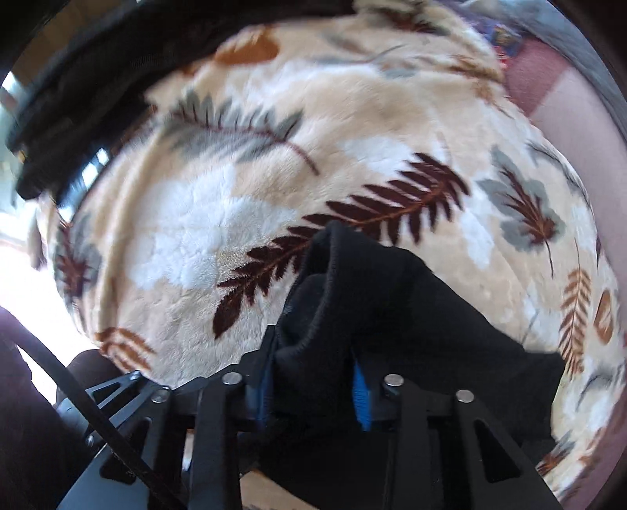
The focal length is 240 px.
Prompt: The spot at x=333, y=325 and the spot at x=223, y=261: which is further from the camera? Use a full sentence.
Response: Between the spot at x=333, y=325 and the spot at x=223, y=261, the object deeper in the scene is the spot at x=223, y=261.

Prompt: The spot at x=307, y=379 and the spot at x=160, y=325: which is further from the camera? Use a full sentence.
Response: Between the spot at x=307, y=379 and the spot at x=160, y=325, the object deeper in the scene is the spot at x=160, y=325.

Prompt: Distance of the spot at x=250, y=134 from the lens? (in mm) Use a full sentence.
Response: Relative to the camera, the spot at x=250, y=134 sits at a depth of 158 millimeters.

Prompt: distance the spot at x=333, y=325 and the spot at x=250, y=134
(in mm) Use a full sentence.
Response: The estimated distance from the spot at x=250, y=134 to the spot at x=333, y=325 is 149 millimeters.

